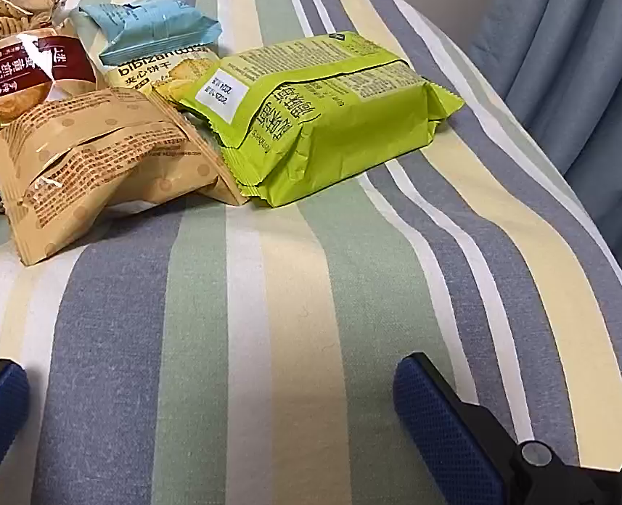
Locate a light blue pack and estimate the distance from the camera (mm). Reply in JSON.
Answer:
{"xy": [154, 23], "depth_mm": 234}

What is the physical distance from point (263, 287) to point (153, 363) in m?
0.039

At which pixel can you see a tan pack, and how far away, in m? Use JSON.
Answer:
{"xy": [96, 161], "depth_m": 0.146}

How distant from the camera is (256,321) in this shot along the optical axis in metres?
0.123

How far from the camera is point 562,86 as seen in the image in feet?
1.274

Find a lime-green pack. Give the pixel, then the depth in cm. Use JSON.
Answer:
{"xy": [321, 119], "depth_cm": 18.5}

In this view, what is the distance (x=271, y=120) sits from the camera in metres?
0.186

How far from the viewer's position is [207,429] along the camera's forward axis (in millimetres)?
102

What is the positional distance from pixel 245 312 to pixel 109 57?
0.200m

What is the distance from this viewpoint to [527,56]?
398mm

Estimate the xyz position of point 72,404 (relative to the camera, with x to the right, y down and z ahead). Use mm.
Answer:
(-59, 40, 98)

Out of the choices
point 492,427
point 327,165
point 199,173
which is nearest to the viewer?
point 492,427

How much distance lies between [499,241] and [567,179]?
14.45 inches

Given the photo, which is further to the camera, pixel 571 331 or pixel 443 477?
pixel 571 331

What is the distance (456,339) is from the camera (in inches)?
5.10

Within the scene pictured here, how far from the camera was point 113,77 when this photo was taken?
23.7cm

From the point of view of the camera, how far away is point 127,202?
16.0 cm

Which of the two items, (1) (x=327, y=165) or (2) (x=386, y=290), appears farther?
(1) (x=327, y=165)

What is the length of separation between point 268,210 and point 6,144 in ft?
0.389

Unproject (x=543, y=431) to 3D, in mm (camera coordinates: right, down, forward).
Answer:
(72, 52, 114)
